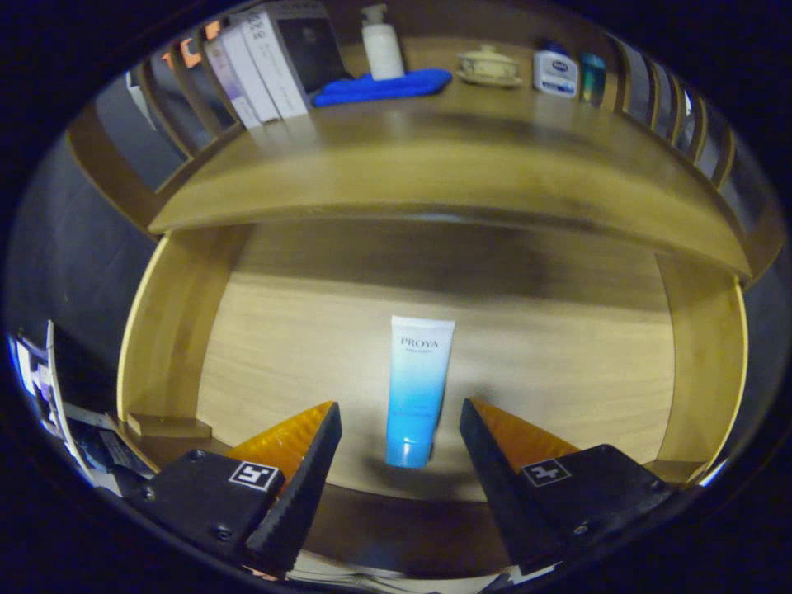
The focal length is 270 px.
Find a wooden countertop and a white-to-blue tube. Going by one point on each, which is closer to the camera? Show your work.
Wooden countertop: at (445, 157), depth ≈ 11.9 cm
White-to-blue tube: at (416, 388), depth ≈ 18.0 cm
Depths: 11.9 < 18.0
Closer to the camera: wooden countertop
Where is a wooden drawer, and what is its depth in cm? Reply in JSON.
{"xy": [181, 330], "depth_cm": 19.1}
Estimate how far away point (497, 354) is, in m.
0.194
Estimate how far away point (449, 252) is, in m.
0.241
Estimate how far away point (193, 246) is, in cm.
19.3
